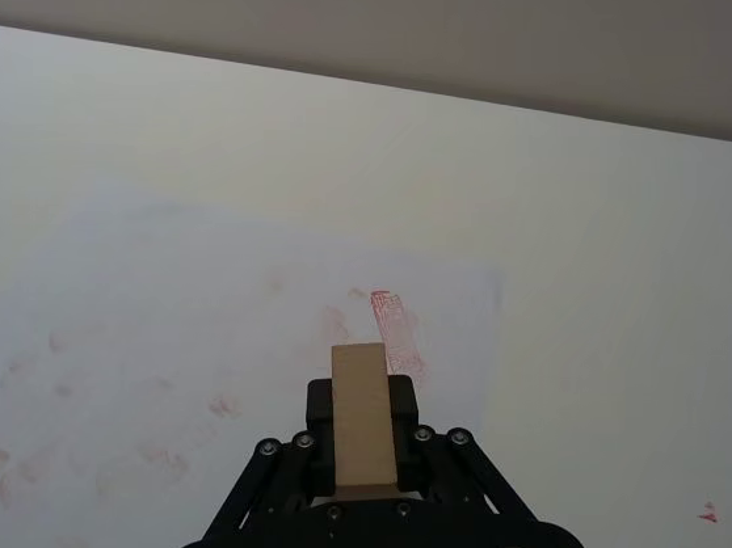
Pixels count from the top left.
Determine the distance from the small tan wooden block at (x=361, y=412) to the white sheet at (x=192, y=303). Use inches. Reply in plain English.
Around 4.4 inches.
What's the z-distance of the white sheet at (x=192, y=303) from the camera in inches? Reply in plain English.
Roughly 9.1 inches.
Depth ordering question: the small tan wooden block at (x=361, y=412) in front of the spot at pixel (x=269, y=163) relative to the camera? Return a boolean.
True
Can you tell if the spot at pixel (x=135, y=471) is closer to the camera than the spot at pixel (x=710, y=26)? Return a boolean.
True
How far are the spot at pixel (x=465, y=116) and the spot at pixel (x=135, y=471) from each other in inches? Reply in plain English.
About 10.5 inches apart.
